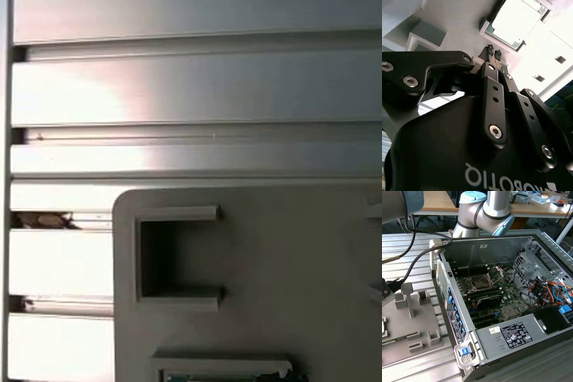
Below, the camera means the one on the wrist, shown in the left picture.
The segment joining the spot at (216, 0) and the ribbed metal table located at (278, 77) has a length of 0.044 m.
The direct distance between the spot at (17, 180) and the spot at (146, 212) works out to 0.084 m.
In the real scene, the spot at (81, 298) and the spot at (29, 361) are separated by 0.039 m, point to point.
